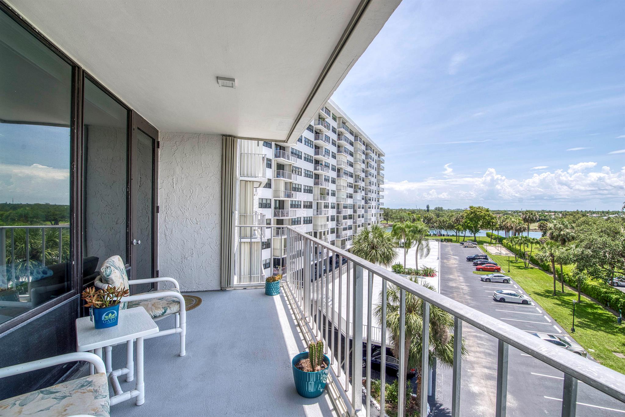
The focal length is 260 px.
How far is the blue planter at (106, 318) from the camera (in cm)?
192.3
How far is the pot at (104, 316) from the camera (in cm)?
192.3
